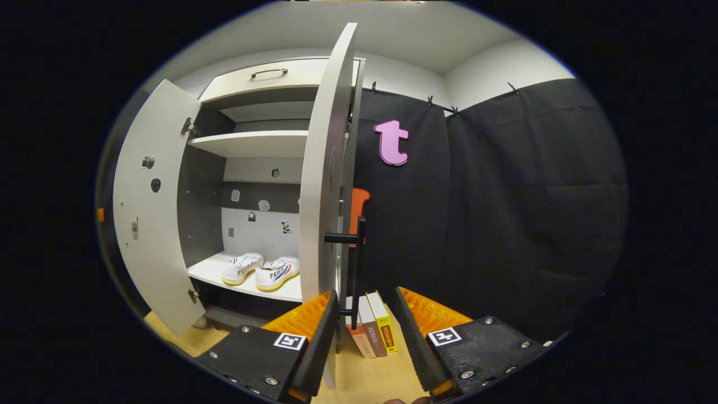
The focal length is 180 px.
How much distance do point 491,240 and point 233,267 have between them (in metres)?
1.06

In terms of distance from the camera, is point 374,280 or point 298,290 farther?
point 374,280

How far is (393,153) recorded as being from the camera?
2.811ft

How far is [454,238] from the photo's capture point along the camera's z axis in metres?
0.90

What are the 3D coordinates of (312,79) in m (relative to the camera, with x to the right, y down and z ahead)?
(-0.139, -0.418, 0.383)

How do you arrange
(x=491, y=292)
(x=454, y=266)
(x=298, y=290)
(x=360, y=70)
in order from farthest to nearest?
1. (x=454, y=266)
2. (x=491, y=292)
3. (x=298, y=290)
4. (x=360, y=70)

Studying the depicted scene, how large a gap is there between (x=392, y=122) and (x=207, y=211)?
987 mm

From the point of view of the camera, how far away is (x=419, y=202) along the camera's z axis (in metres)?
0.89

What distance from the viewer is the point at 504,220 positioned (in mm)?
646

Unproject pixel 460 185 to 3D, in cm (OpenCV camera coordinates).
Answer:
(57.1, -13.5, 90.2)

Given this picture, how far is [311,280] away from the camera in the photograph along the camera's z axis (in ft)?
0.39

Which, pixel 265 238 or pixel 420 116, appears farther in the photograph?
pixel 420 116

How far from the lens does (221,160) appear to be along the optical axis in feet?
1.88

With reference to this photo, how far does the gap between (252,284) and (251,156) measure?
546 mm

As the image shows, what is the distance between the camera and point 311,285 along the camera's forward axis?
118 mm

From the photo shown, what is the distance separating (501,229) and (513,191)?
0.699ft

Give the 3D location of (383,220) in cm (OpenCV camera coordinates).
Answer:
(11.1, 7.8, 85.4)

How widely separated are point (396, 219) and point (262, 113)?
0.82m

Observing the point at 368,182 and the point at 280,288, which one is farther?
the point at 368,182

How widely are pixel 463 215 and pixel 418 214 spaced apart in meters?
0.27

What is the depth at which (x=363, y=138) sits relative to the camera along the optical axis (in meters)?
0.84

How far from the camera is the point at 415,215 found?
2.895ft

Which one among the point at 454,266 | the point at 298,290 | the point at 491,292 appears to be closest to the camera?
the point at 298,290
